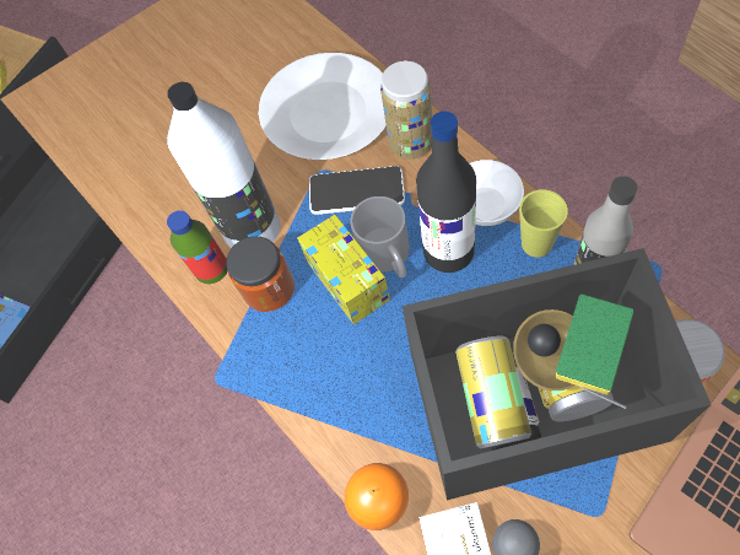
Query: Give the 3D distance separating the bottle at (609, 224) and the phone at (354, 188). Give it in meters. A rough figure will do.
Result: 0.42 metres
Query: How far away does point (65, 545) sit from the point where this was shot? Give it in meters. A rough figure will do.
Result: 1.80 metres
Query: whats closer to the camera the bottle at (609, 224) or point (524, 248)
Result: the bottle at (609, 224)
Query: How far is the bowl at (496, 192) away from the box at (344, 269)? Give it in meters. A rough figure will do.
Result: 0.28 metres
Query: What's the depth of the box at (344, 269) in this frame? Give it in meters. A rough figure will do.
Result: 0.98 metres
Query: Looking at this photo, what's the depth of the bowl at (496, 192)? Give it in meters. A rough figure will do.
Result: 1.09 metres
